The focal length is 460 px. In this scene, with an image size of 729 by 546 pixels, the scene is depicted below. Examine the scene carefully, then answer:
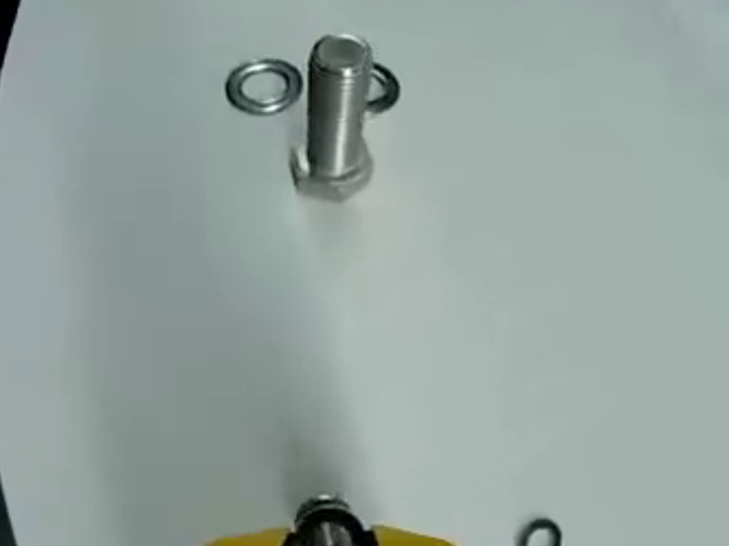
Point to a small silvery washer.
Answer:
(326,536)

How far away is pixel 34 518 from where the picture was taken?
12.5 centimetres

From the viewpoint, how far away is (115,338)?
155mm

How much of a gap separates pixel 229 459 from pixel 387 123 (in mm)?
155

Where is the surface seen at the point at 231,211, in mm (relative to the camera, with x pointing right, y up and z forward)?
(-52, 25, 179)

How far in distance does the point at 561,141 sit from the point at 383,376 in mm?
150

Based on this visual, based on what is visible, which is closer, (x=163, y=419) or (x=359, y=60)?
(x=359, y=60)

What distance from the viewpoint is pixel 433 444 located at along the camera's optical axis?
0.16 m

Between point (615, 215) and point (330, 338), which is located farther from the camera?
point (615, 215)

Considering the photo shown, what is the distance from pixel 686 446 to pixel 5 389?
0.980 feet

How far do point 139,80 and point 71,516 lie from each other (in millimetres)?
203

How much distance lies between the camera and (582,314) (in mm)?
182

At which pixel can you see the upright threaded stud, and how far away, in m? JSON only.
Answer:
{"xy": [337, 112], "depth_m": 0.145}

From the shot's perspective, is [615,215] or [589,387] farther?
[615,215]

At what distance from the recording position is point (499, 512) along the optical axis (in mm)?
149

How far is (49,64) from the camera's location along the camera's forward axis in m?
0.20

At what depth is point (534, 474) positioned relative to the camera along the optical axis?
6.14 inches

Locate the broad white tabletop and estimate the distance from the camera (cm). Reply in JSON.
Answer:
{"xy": [629, 240], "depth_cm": 20.0}

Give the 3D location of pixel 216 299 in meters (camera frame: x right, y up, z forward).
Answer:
(-0.054, -0.009, 0.165)

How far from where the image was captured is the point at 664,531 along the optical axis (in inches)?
6.01
